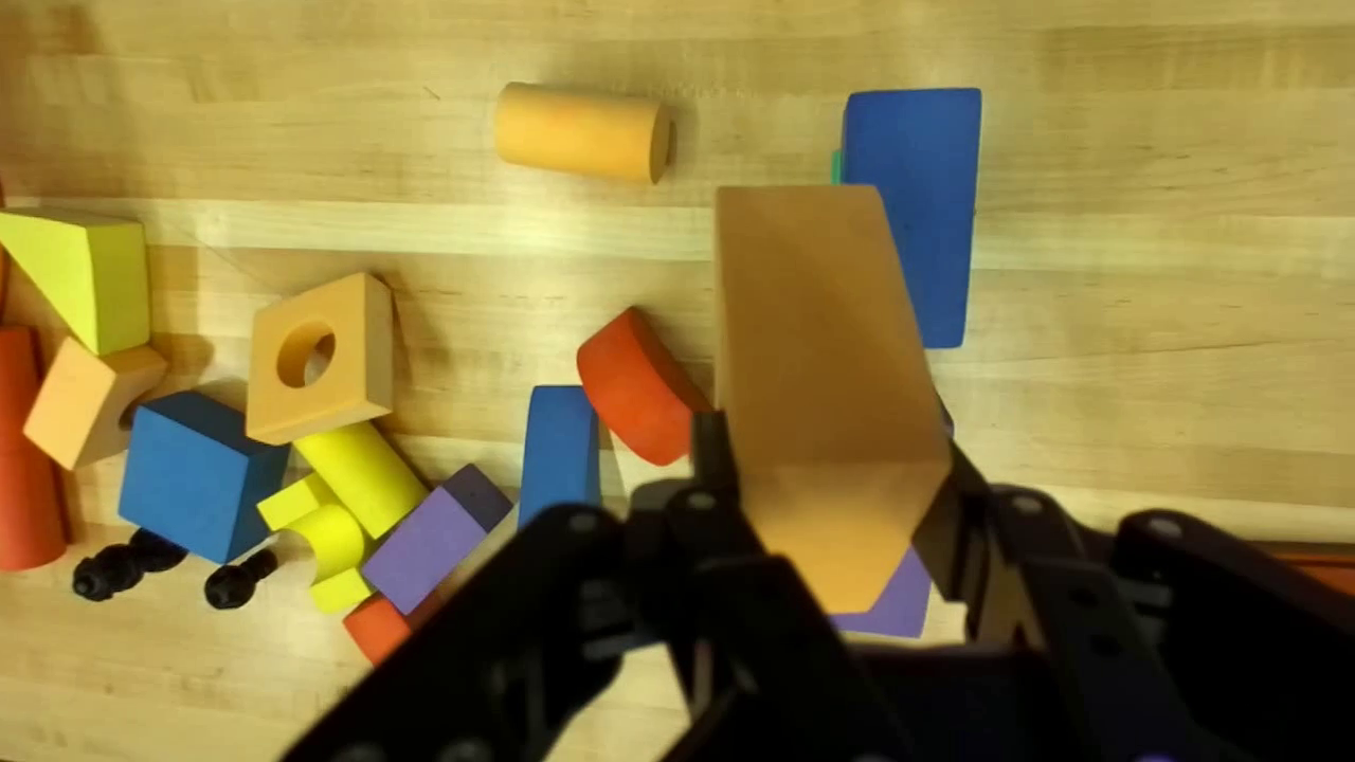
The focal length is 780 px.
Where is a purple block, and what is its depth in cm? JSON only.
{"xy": [900, 608], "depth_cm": 25.2}
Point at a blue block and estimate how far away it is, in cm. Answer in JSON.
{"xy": [925, 189], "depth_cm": 22.2}
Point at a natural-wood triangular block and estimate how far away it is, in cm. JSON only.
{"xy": [821, 327], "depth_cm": 14.8}
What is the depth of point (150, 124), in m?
0.43
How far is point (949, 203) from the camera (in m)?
0.22
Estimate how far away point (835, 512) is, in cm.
14.6
